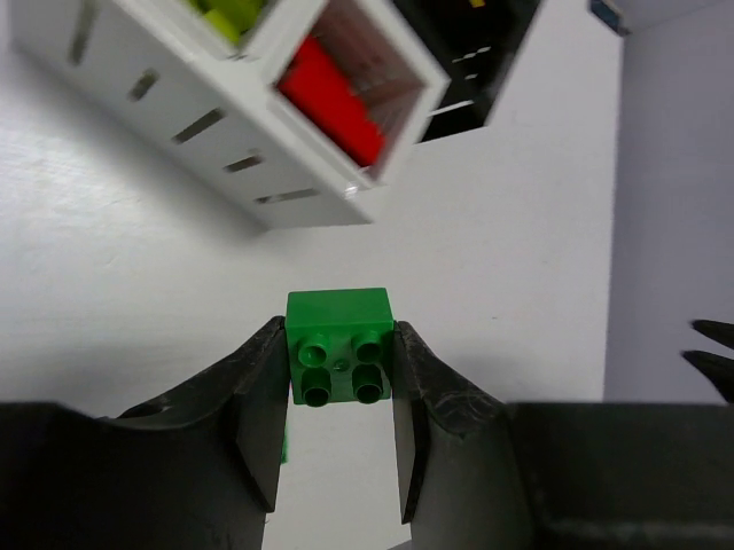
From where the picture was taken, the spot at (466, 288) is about 0.496 m away.
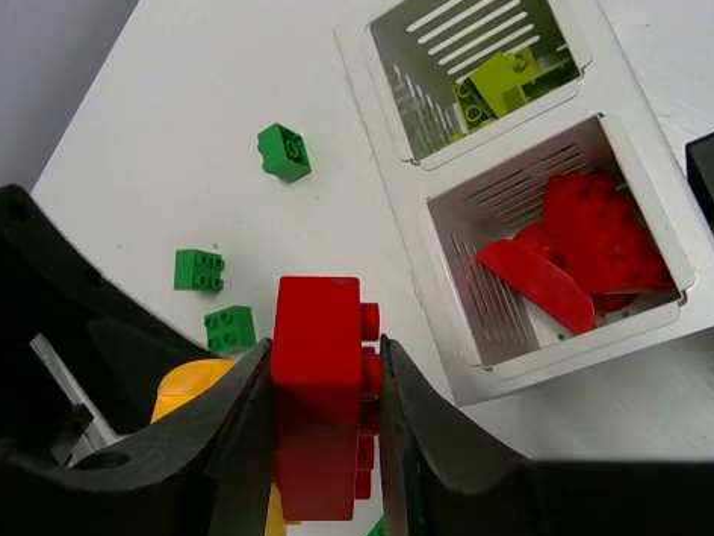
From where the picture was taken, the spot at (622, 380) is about 0.323 m away.
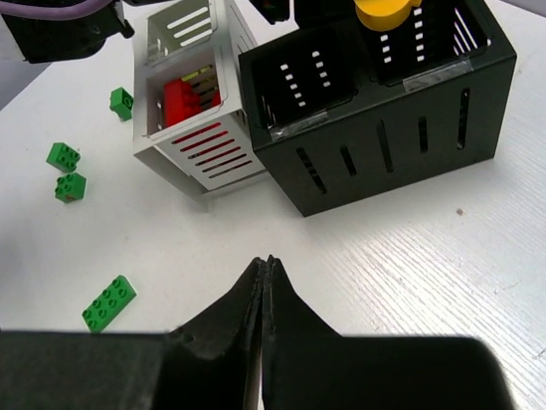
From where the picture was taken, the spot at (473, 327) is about 0.303 m away.
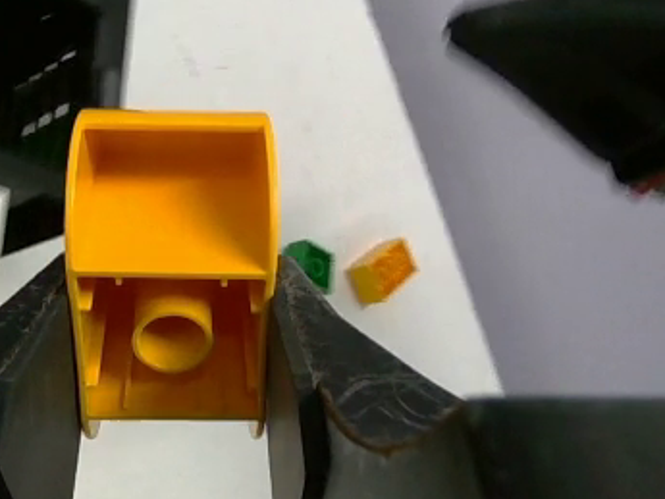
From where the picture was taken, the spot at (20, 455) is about 0.082 m away.
